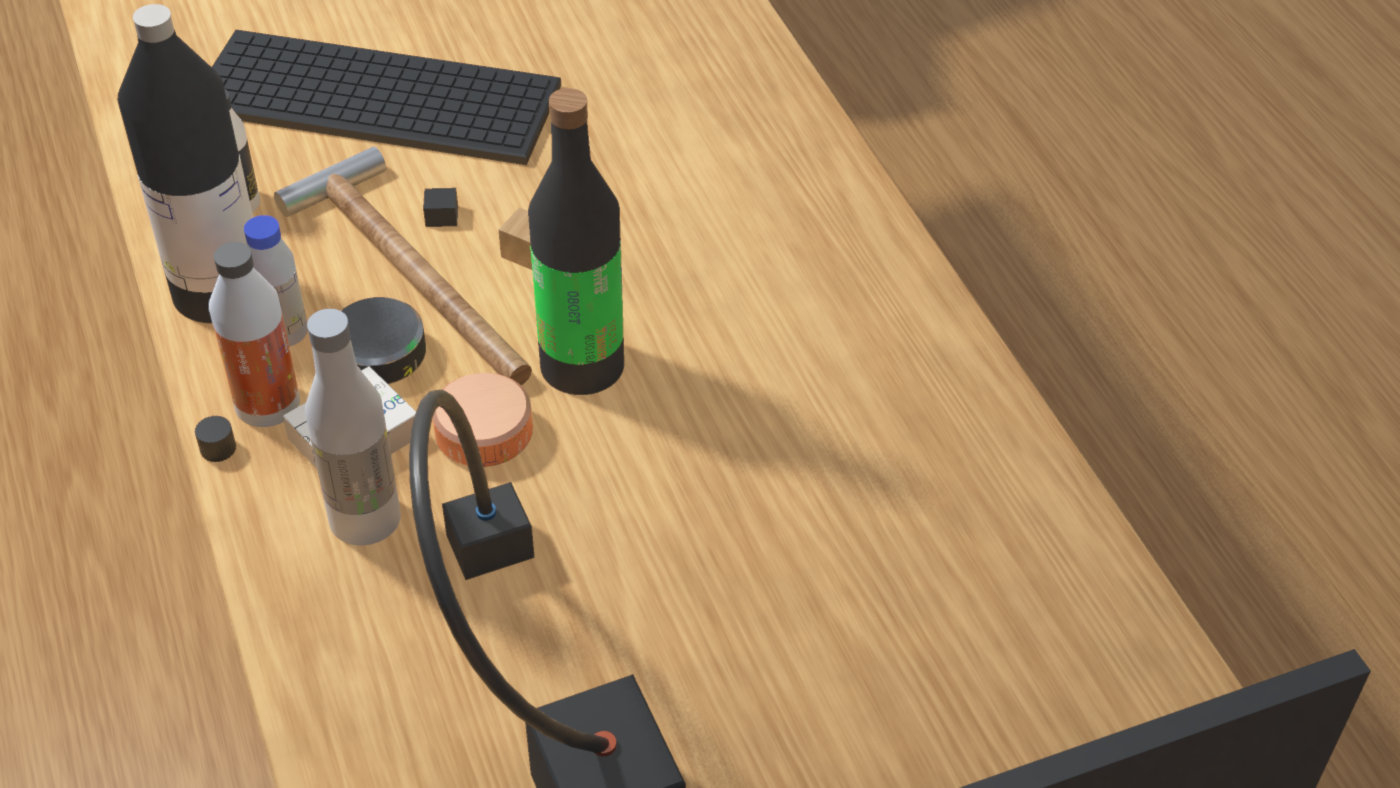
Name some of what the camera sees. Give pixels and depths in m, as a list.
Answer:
- keyboard (385,96): 1.942 m
- bottle (349,438): 1.476 m

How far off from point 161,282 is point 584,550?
20.24 inches

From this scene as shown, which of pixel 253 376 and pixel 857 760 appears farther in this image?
pixel 253 376

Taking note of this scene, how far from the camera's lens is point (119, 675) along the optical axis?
2370 millimetres

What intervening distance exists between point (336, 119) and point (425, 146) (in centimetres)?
9.7

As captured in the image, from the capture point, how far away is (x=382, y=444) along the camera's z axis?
1.508 m

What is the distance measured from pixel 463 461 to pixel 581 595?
0.561 feet

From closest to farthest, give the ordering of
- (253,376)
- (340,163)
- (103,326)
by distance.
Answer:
(253,376) < (340,163) < (103,326)

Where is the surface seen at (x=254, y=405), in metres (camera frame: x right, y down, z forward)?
(-0.383, 0.010, 1.639)

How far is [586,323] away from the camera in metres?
1.623

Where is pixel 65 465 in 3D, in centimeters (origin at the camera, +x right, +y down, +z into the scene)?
(-86.5, 9.8, 260.0)

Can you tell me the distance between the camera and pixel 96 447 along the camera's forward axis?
262.2 centimetres

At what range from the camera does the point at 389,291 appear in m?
1.775

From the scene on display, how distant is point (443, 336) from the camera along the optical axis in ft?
5.696

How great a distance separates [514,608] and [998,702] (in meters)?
0.390

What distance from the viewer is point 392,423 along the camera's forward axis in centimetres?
162.3

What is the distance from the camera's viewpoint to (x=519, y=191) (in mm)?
1871

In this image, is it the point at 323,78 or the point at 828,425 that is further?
the point at 323,78
